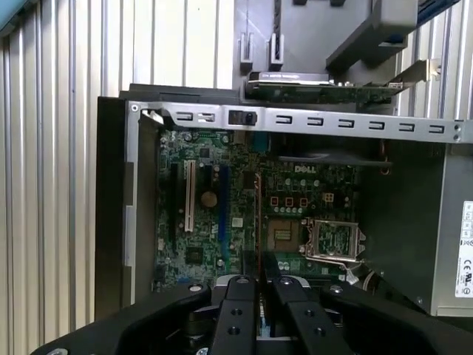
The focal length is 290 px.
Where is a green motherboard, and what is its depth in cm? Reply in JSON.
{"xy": [230, 200], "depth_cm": 36.6}
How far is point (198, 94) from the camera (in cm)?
23.2
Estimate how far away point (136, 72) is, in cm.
36.2
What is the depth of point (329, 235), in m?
0.37
